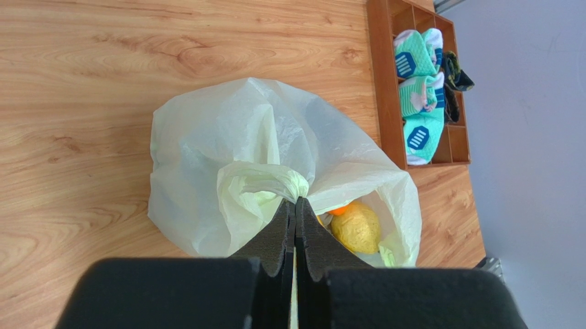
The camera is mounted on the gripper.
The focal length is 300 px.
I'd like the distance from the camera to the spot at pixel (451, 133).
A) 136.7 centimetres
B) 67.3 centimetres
B
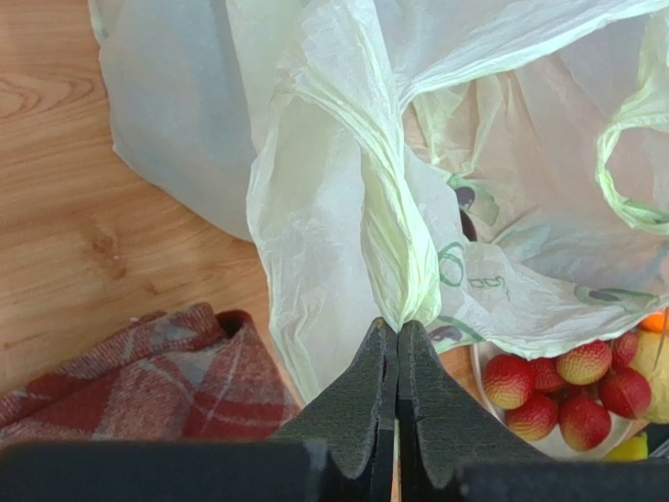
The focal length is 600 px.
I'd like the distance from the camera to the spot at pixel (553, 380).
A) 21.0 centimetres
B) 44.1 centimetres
B
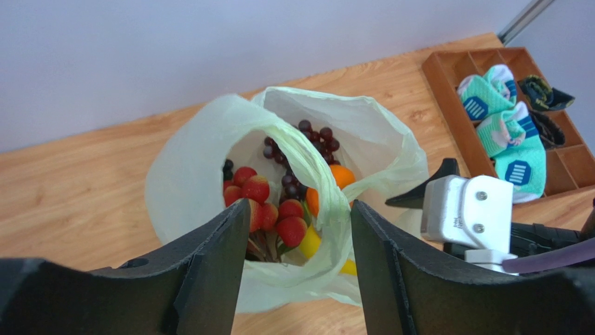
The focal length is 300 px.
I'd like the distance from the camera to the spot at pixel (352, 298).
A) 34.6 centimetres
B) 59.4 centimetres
A
